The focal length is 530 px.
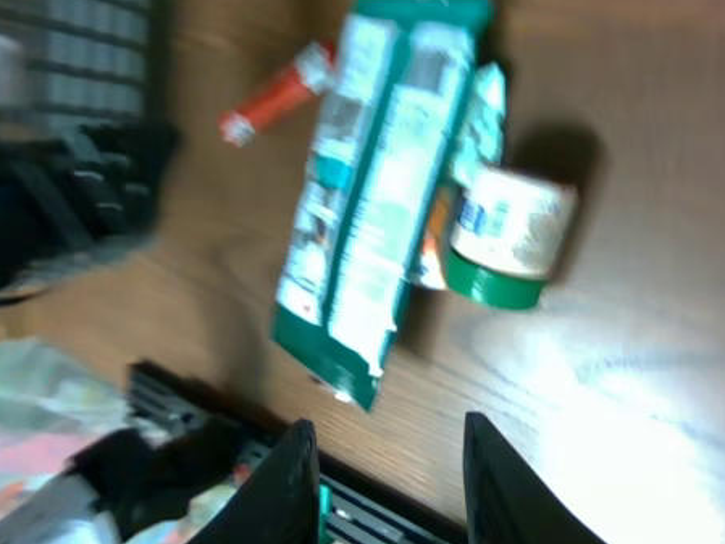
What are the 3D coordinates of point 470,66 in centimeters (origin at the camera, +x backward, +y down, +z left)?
(-33.7, -13.3, -7.1)

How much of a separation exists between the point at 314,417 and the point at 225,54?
37.1 cm

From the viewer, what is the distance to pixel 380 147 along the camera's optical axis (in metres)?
0.376

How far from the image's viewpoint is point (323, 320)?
16.50 inches

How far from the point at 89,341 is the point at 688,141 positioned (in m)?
0.780

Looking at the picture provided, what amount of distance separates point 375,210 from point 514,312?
12.5 cm

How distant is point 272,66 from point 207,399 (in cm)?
37.6

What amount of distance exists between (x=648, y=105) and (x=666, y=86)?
1.4 cm

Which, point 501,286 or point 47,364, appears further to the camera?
point 47,364

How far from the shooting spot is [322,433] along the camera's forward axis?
20.13 inches

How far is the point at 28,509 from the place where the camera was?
43.3cm

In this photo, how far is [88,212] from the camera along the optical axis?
0.307m

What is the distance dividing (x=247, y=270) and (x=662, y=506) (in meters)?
0.409

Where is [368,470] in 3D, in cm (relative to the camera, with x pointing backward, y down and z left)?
(-48.1, 18.2, -0.6)

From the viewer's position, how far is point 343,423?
0.493 meters

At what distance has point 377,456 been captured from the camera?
473mm

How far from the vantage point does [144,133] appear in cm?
33.3

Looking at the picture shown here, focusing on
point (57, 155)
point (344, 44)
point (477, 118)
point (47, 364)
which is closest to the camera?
point (57, 155)

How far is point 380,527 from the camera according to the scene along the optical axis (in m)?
0.457

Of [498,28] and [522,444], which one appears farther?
[522,444]

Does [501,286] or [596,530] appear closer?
[501,286]

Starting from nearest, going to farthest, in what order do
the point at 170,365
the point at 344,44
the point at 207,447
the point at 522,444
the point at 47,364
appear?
the point at 522,444 < the point at 344,44 < the point at 207,447 < the point at 170,365 < the point at 47,364

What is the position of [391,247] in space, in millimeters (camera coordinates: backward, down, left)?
(-372, -17, -21)
